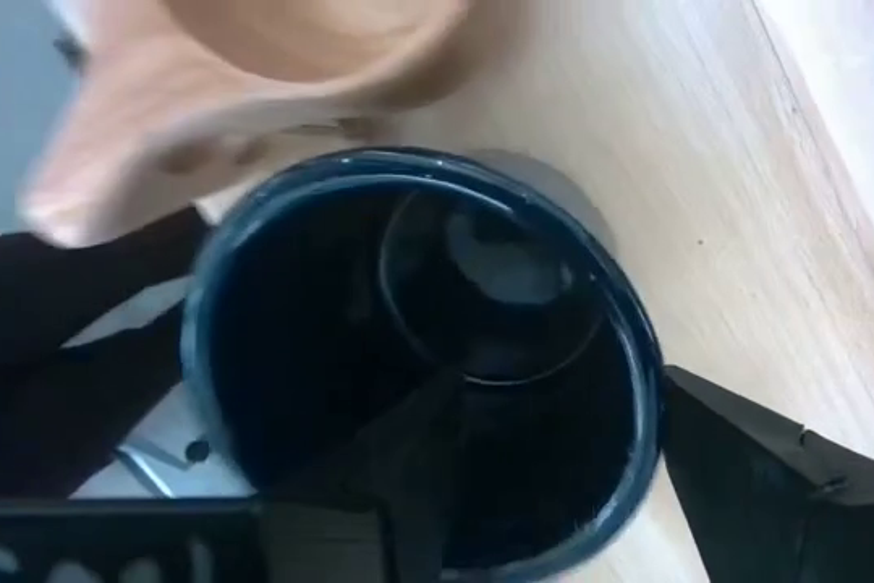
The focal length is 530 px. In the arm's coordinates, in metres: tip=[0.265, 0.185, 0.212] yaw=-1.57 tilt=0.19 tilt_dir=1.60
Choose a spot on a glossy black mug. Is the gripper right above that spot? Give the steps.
Glossy black mug: pixel (426, 324)
Spot straight below the gripper: (583, 264)
Error right in the image ≈ -0.050 m
Error up in the image ≈ -0.016 m
Image right, in the arm's axes = (cos(yaw), sin(yaw)) = (cos(-1.57), sin(-1.57)) = (0.001, -1.000)
Image up, in the arm's axes = (-sin(yaw), cos(yaw)) = (1.000, 0.001)
Move = error right × image right + error up × image up = -0.050 × (0.001, -1.000) + (-0.016) × (1.000, 0.001) = (-0.016, 0.050) m
Goal = tip + move = (0.265, 0.185) + (-0.016, 0.050) = (0.249, 0.235) m
Distance to move = √((-0.016)² + 0.050²) = 0.052 m
Lined up (within 0.02 m)? 0.052 ≥ 0.02, so no
